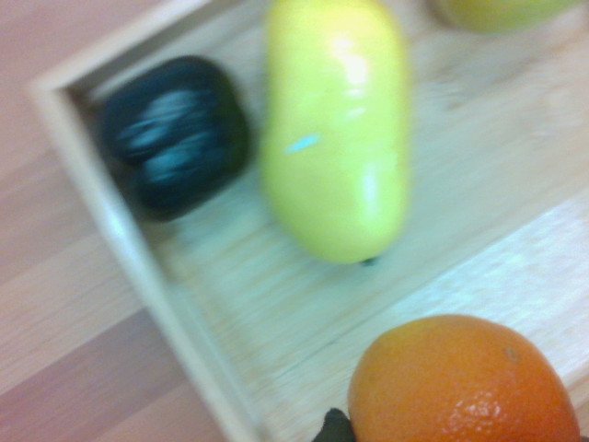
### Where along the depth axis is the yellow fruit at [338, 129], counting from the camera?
7.6 in

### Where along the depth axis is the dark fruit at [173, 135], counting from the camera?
7.9 in

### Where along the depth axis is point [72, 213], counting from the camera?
9.6 in

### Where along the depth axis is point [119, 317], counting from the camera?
9.7 in

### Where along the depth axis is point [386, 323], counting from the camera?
9.6 in

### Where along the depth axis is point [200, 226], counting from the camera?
9.3 in

